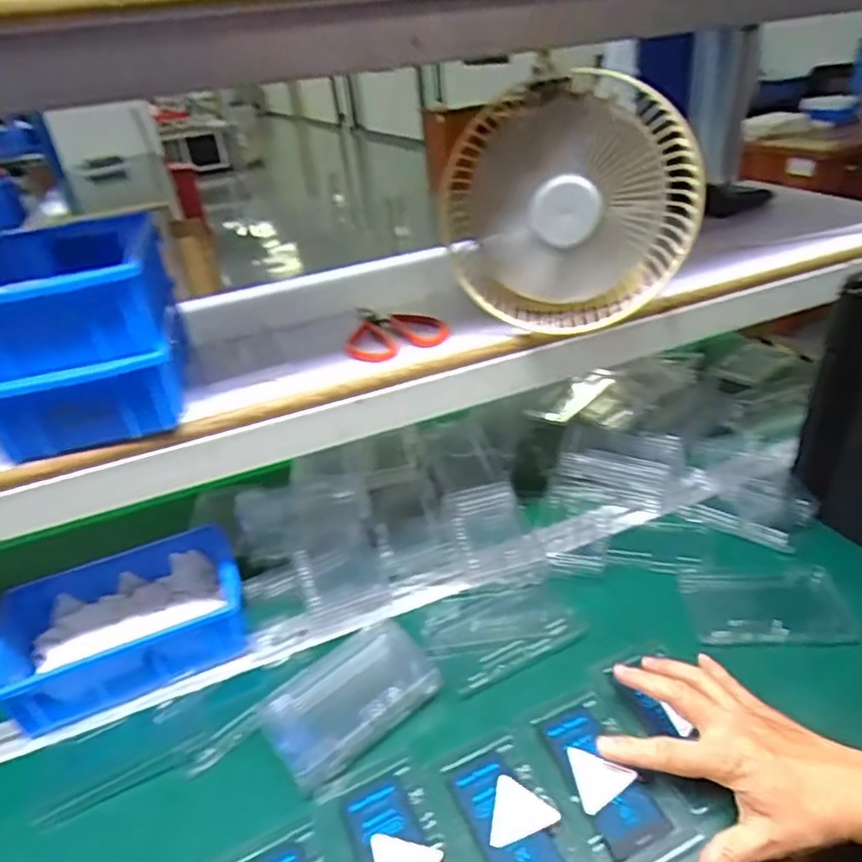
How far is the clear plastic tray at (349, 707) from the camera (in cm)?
49.9
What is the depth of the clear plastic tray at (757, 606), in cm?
56.0
